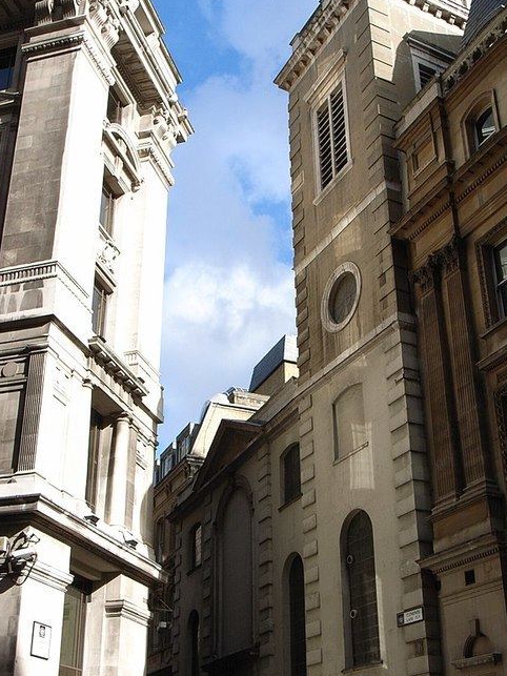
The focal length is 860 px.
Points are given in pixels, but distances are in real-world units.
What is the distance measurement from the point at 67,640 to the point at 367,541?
8.30 meters

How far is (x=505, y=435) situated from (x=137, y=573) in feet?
35.5

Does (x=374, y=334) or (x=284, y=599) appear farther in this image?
(x=284, y=599)

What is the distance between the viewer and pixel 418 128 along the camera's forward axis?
25.2 meters

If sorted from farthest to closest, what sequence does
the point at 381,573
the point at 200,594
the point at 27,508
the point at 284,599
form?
1. the point at 200,594
2. the point at 284,599
3. the point at 381,573
4. the point at 27,508

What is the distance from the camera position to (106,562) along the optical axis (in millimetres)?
22193

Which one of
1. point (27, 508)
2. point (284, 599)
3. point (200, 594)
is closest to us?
point (27, 508)

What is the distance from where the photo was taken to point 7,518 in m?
18.5

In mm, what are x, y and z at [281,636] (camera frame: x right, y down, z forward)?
(943, 10186, 28590)

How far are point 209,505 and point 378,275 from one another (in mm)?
16971

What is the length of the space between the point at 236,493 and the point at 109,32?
18.3 m

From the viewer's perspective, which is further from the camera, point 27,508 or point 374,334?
point 374,334

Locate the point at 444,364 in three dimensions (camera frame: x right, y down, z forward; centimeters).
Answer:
(486, 67, 2169)

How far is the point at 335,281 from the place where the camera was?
27928 millimetres

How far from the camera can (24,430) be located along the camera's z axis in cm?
1981

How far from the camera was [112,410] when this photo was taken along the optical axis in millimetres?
24443

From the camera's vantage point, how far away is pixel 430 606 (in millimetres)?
19734

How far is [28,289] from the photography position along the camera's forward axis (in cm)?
2192

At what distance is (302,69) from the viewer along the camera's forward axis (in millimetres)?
34434

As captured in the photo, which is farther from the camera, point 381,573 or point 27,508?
point 381,573

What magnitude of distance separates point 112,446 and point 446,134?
41.9 feet

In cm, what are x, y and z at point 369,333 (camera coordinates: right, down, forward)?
(339, -12, 2501)

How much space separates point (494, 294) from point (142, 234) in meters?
12.8
